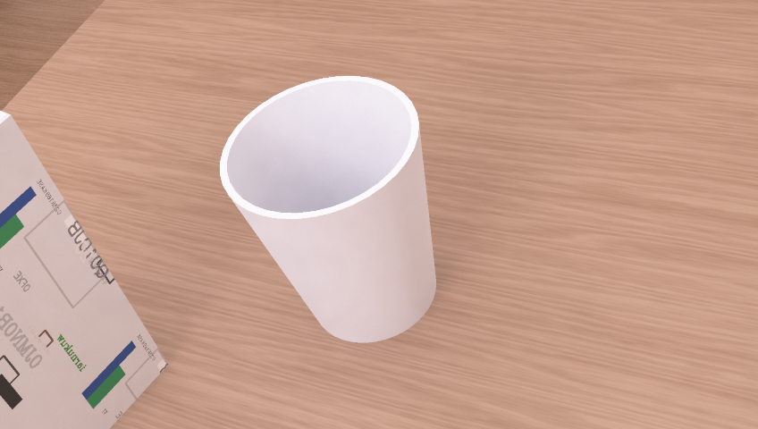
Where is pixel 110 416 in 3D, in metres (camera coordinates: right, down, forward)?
(-0.117, 0.089, 0.478)

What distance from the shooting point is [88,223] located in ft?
1.905

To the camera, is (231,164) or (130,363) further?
(130,363)

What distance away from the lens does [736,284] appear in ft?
1.486

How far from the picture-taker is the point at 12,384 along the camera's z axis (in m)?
0.429

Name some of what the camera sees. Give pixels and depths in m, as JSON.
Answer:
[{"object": "cup", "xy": [330, 164], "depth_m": 0.485}]

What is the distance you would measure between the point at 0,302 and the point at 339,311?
0.443ft

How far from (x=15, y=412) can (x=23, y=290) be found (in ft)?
0.172

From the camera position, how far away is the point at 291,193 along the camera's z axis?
0.482 meters

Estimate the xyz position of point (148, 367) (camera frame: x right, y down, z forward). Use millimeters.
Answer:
(-103, 68, 488)

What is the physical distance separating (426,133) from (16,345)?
0.775ft

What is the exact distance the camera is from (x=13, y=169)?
0.400 metres

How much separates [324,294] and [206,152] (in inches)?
7.02

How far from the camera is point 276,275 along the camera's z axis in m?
0.521

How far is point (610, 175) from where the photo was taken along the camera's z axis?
20.21 inches

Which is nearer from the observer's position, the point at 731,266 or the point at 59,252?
the point at 59,252

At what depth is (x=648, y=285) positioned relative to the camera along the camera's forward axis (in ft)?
1.521

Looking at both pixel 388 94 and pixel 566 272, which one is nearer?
pixel 388 94
